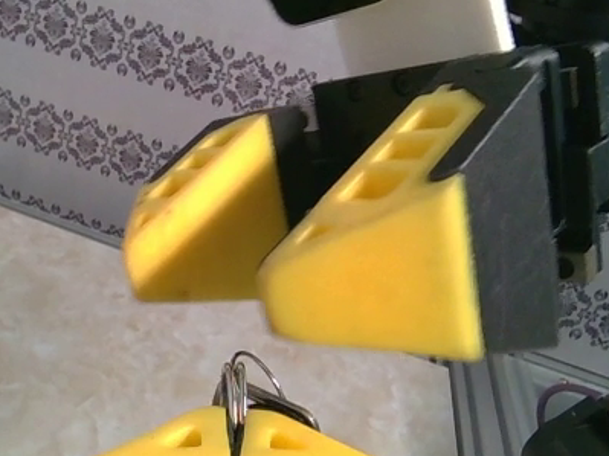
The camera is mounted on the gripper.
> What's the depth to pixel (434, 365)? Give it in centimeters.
66.9 cm from the camera.
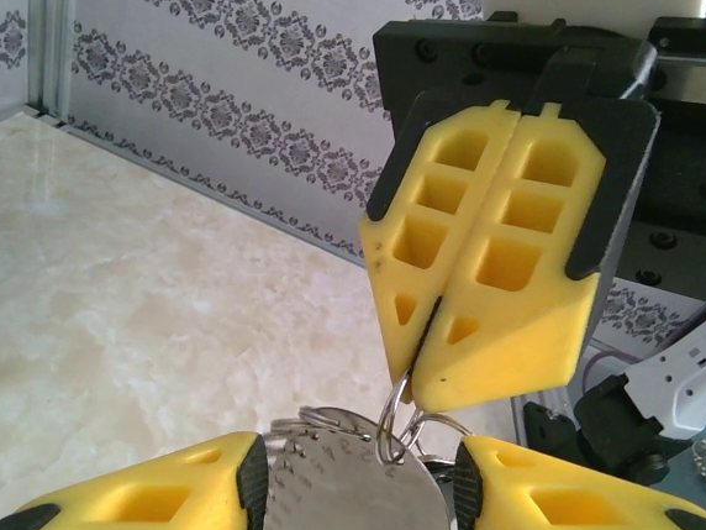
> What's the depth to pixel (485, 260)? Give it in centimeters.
9.8 cm from the camera.
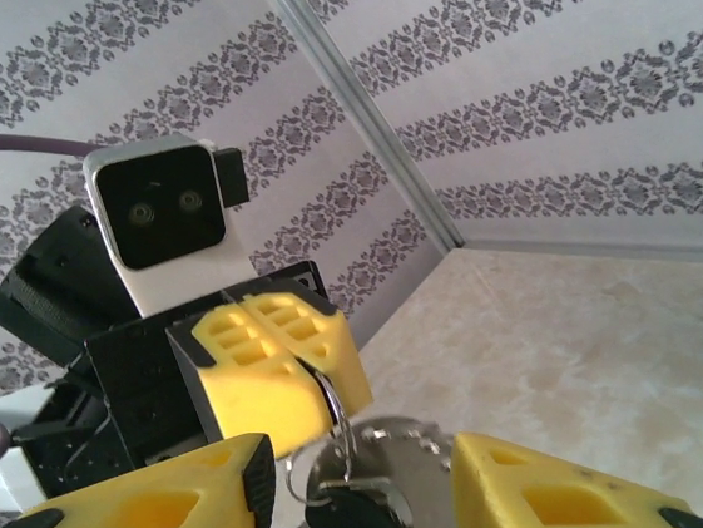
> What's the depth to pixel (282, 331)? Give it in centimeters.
16.0 cm from the camera.
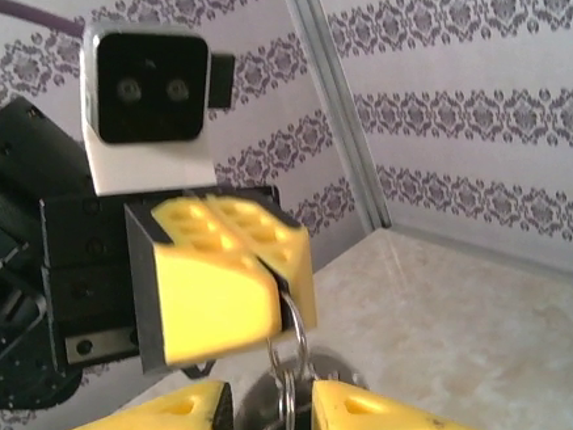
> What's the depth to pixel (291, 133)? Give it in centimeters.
86.8 cm from the camera.
